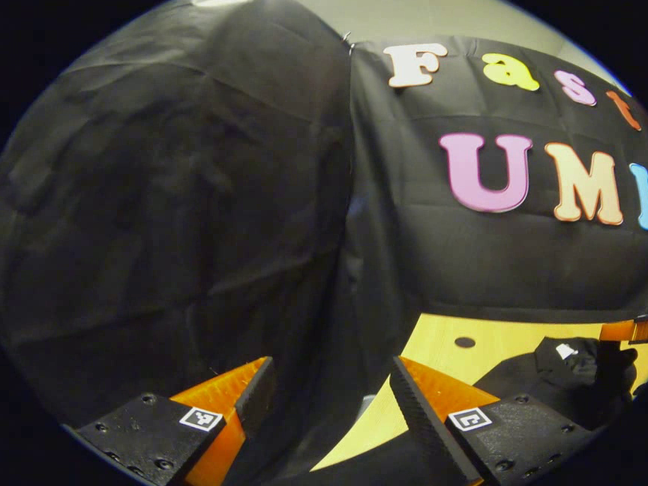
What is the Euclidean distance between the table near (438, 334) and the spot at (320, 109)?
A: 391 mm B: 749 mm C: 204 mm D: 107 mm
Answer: B: 749 mm
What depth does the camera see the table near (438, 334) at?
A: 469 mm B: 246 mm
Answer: A: 469 mm
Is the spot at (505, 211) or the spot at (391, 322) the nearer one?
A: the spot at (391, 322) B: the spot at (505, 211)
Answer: B: the spot at (505, 211)
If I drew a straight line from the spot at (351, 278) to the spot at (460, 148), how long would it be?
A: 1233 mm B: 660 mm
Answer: B: 660 mm
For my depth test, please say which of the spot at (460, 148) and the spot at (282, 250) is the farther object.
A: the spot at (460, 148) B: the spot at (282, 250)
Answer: A: the spot at (460, 148)
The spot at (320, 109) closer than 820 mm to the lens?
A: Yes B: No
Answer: A: Yes
